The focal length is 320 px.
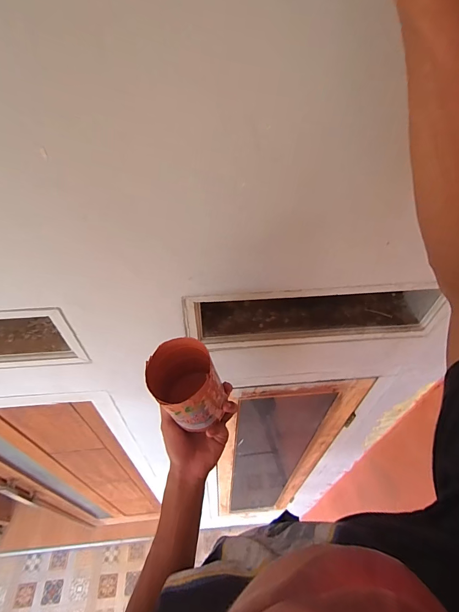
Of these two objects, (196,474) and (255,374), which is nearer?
(196,474)

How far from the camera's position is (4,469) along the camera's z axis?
125.3cm

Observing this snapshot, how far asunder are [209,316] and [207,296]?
13.2cm

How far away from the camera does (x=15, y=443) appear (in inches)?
49.03

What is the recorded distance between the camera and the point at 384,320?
2.088 ft

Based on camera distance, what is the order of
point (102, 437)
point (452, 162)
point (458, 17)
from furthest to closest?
point (102, 437) → point (452, 162) → point (458, 17)

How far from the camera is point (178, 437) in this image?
0.471 meters

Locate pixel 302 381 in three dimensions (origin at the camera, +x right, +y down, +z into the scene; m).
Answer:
(0.173, 0.177, 0.760)

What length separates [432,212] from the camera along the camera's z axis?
0.252 m

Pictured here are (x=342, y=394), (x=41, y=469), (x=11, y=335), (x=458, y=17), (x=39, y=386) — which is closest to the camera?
(x=458, y=17)

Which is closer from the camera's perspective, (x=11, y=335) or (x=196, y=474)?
(x=196, y=474)

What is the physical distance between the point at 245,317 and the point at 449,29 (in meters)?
0.508

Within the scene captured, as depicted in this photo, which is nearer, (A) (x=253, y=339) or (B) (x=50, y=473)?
(A) (x=253, y=339)

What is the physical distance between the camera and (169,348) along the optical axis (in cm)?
42.0

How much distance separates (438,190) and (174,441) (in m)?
0.435

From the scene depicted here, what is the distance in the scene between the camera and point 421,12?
17.8cm

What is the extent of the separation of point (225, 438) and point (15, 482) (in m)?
1.336

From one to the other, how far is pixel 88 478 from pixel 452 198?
170.7cm

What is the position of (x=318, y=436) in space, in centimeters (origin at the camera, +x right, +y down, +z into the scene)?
(29.6, 43.1, 107.0)

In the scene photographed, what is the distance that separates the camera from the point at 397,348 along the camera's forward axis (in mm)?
675

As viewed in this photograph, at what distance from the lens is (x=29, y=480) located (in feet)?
4.469

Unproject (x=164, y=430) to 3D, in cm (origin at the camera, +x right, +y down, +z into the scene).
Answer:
(-9.7, 18.6, 48.1)

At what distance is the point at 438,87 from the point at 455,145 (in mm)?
38
